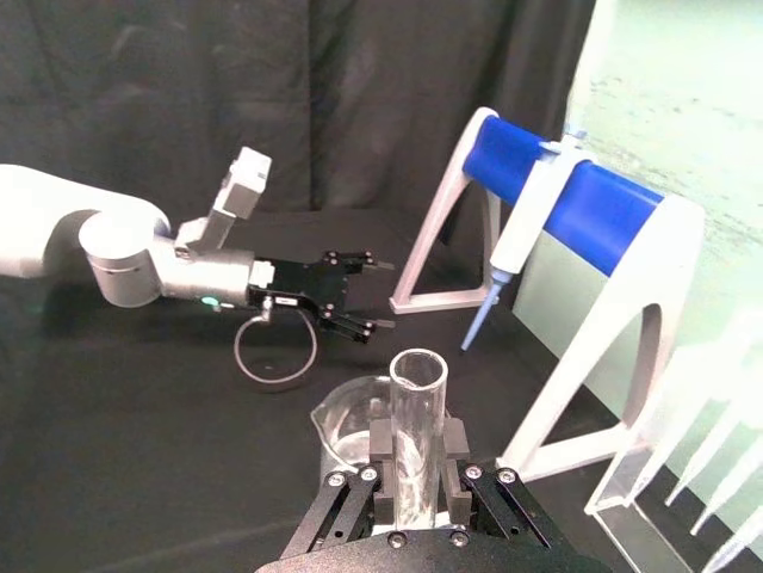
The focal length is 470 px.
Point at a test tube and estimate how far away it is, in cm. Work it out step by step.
Location: (417, 369)
Edge pixels: (394, 439), (441, 439)
Apparent size = 441 - 394 = 47 px
True size: about 1.5 cm
Distance = focal length * true size / apparent size = 470 * 1.5 / 47 = 15.0 cm
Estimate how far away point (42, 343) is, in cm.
52.1
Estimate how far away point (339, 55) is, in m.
0.78
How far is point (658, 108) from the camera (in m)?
0.74
